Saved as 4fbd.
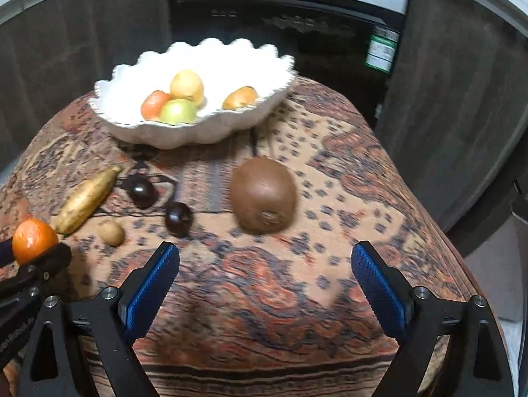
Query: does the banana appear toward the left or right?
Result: left
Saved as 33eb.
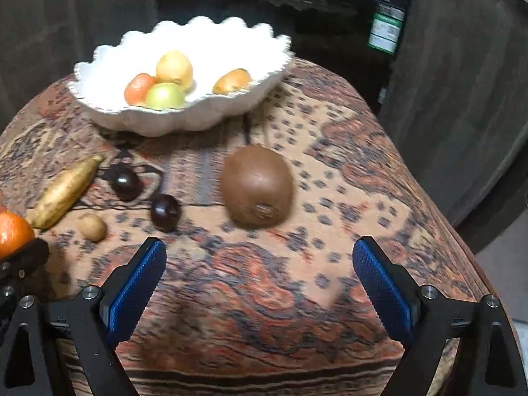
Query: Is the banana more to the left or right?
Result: left
